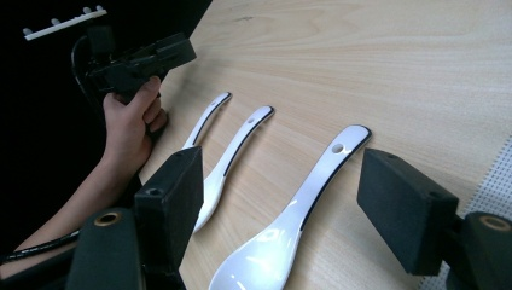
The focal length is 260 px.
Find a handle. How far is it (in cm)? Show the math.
Pixel: (353, 137)
Edges: (292, 219), (360, 126)
Apparent size = sqrt((360 - 292)**2 + (219 - 126)**2) = 115 px
True size ~ 6.6 cm
Depth = focal length * true size / apparent size = 260 * 6.6 / 115 = 14.9 cm
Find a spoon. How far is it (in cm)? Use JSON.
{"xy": [256, 267], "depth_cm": 14.7}
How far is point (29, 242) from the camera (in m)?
0.336
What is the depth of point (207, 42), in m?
0.417
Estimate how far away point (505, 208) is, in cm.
9.8
